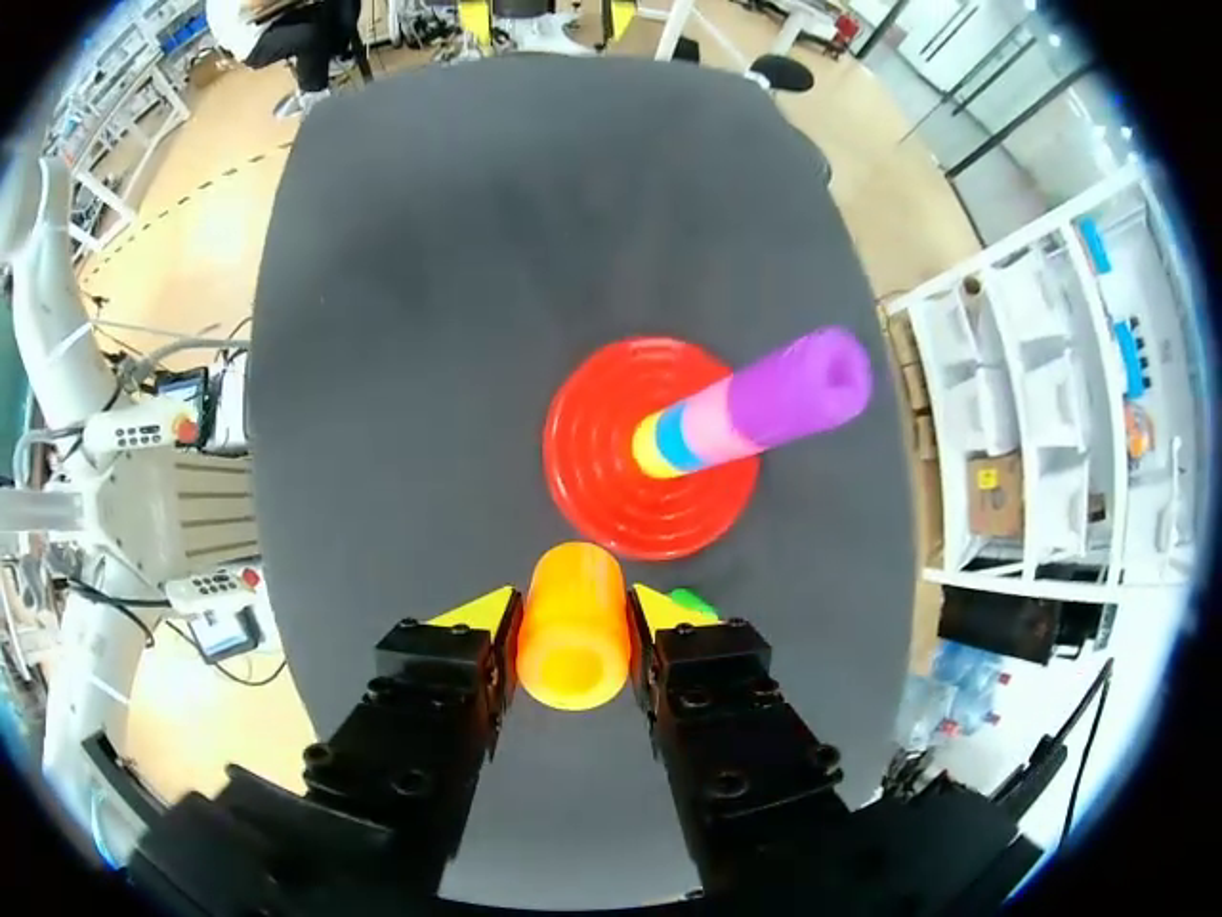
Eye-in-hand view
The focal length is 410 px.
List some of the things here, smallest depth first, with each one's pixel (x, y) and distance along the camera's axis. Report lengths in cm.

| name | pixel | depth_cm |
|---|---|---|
| red plate | [592, 476] | 28.5 |
| cardboard box | [925, 436] | 116.4 |
| cardboard box | [913, 377] | 118.2 |
| cardboard box | [900, 331] | 120.8 |

